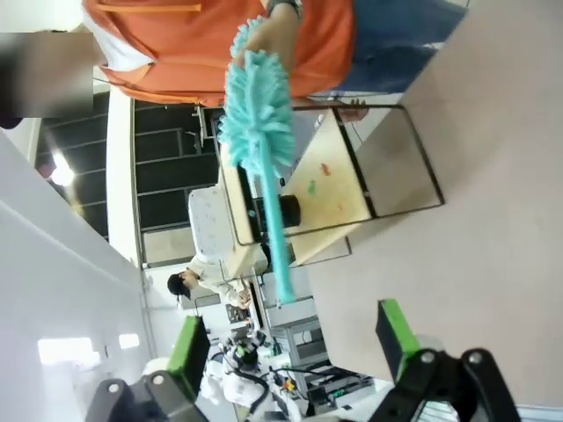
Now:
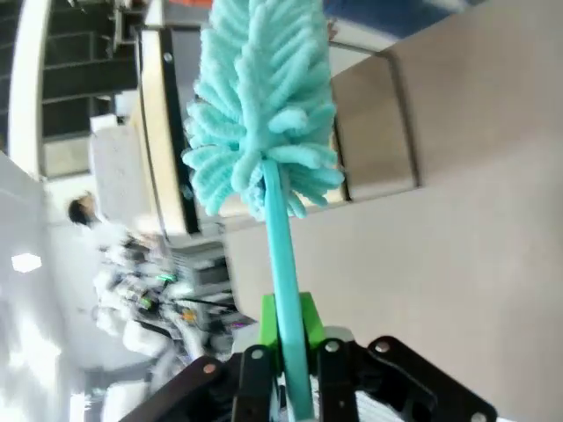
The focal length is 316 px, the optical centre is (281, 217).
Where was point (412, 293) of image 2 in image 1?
[457, 300]
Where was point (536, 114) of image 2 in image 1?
[507, 112]
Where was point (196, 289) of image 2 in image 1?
[297, 361]
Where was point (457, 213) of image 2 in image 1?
[475, 217]
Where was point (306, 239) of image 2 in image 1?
[374, 278]
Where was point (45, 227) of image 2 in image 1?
[146, 310]
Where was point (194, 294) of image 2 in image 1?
[295, 365]
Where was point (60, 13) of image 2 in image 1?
[144, 110]
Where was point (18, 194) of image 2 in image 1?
[120, 278]
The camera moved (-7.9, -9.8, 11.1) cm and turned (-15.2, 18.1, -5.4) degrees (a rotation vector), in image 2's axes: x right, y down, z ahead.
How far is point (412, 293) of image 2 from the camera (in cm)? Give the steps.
Same point in image 1: (457, 300)
Lens distortion: too large to triangulate
Depth: about 47.8 cm
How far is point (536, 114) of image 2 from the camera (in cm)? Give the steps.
Same point in image 1: (507, 112)
Lens distortion: too large to triangulate
Depth: about 26.6 cm
